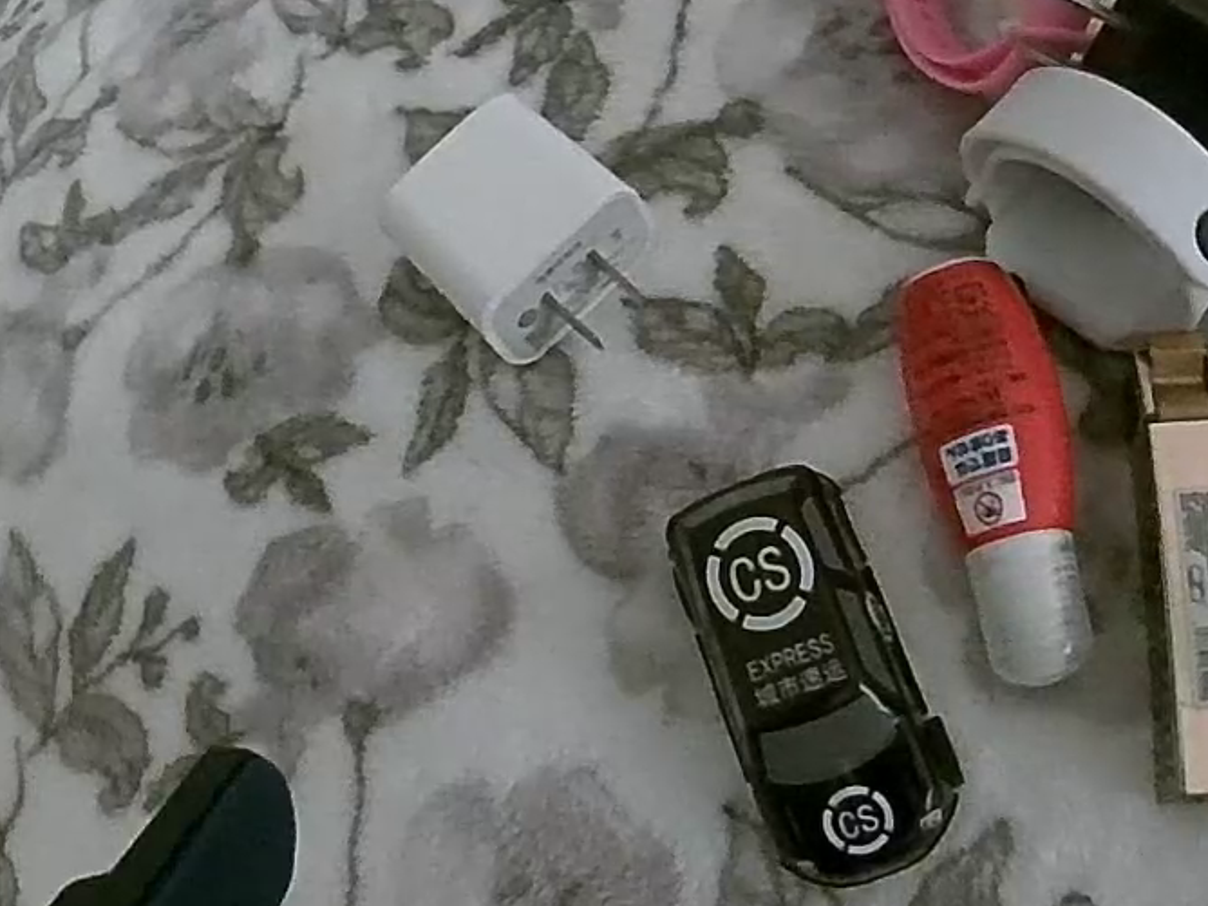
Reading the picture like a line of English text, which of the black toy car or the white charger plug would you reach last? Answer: the black toy car
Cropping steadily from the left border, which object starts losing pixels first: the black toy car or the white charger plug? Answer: the white charger plug
